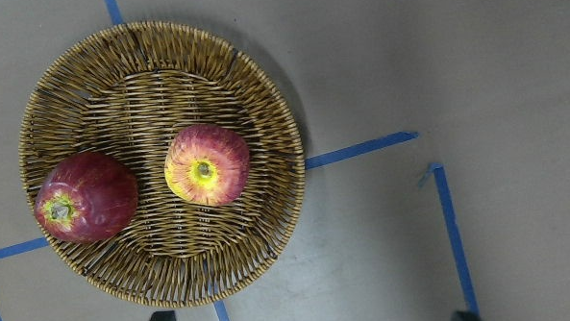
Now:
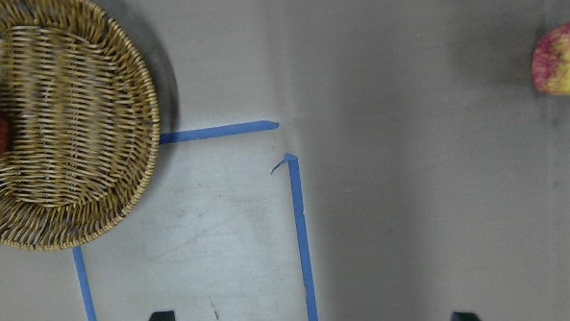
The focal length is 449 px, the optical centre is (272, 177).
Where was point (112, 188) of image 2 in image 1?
[251, 228]
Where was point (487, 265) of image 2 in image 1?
out of view
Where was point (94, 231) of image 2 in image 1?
[245, 276]
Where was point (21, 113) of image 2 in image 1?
[145, 165]
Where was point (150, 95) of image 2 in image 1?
[290, 126]
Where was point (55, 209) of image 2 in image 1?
[192, 259]
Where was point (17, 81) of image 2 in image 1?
[137, 132]
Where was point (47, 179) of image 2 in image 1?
[179, 229]
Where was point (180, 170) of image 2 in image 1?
[317, 198]
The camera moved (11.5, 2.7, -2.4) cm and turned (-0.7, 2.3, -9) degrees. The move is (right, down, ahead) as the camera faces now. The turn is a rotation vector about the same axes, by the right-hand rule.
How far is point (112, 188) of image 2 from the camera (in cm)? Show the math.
Match in image 1: (251, 228)
Lens distortion: small
Corrected for the turn = (251, 228) rotated by (0.7, -2.3, 9) degrees = (226, 217)
Shift in x = 226 − 112 = 114 px
Pixels from centre = 226 − 272 = -46 px
Depth = (focal length × move right − pixels from centre × move ahead) ÷ shift = (449 × 11.5 − (-46) × (-2.4)) ÷ 114 = (5163.5 − 110.4) ÷ 114 = 5053.1 ÷ 114 = 44.3 cm
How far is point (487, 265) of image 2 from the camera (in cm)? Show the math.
Match in image 1: out of view, so can't triangulate
Depth by eye ≈ 44.5 cm
